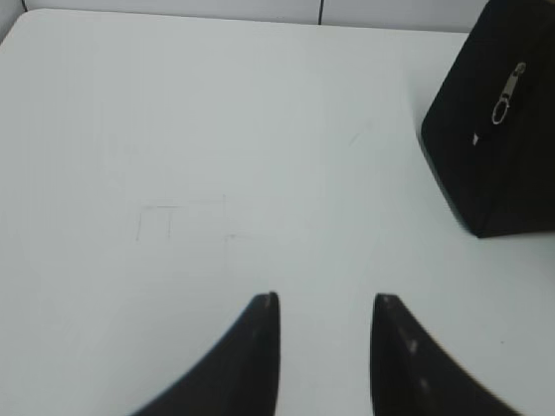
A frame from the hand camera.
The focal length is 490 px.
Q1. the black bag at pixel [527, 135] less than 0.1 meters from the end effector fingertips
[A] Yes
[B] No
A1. B

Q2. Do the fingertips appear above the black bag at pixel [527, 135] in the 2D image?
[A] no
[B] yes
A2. A

